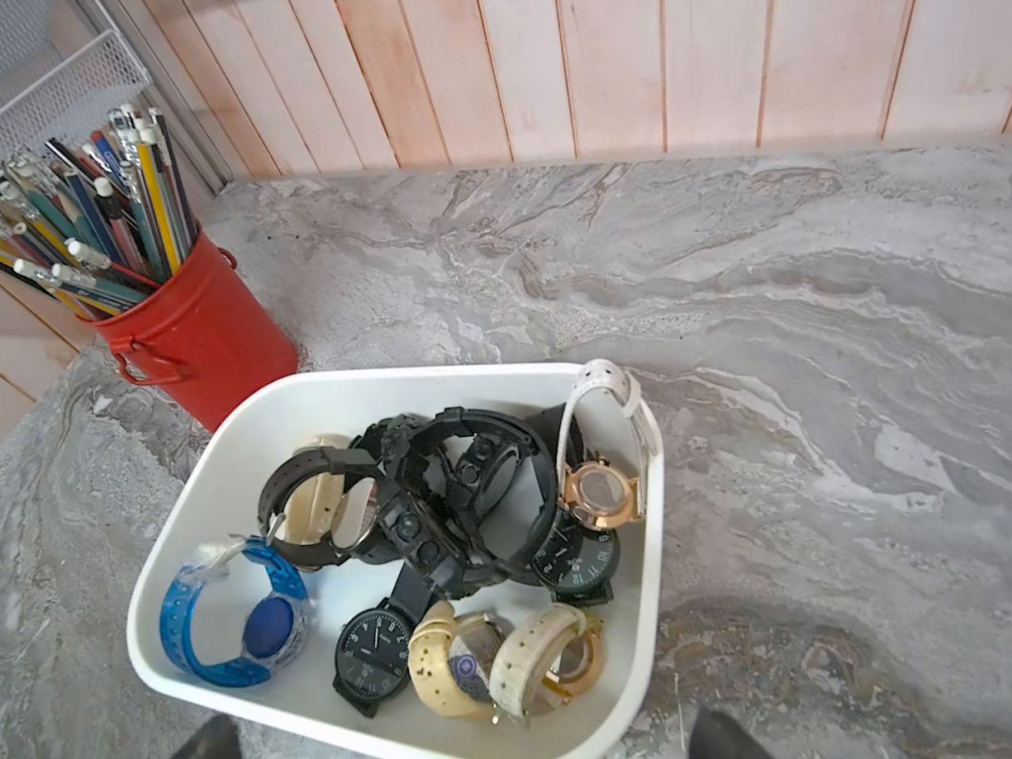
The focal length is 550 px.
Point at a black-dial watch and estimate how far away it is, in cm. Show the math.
Pixel: (579, 556)
Endpoints: (541, 548), (610, 576)
Apparent size = √((610 - 541)² + (576 - 548)²) = 74 px
Actual size ≈ 3.2 cm
Distance = focal length · actual size / apparent size = 550 · 3.2 / 74 = 23.8 cm
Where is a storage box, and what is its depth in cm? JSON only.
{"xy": [282, 408], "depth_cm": 33.1}
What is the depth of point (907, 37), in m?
0.331
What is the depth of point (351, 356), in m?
0.430
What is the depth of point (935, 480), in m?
0.245
